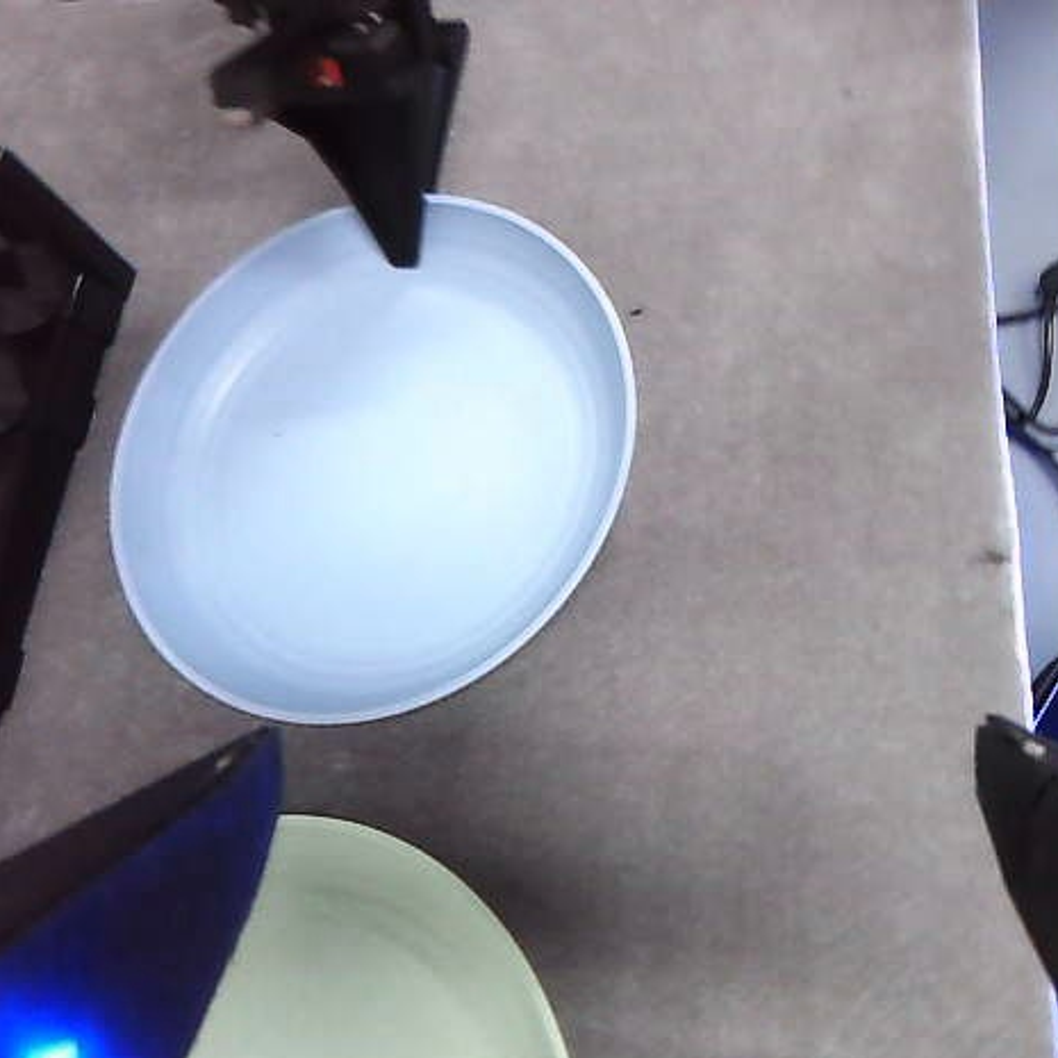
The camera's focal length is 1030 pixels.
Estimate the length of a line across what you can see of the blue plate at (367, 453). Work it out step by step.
Actual size ≈ 19.7 cm
Edge pixels: (169, 663), (574, 257)
Apparent size = √((574 - 169)² + (663 - 257)²) = 573 px
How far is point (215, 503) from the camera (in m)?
0.397
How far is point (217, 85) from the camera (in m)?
0.348
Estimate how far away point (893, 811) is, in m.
0.302
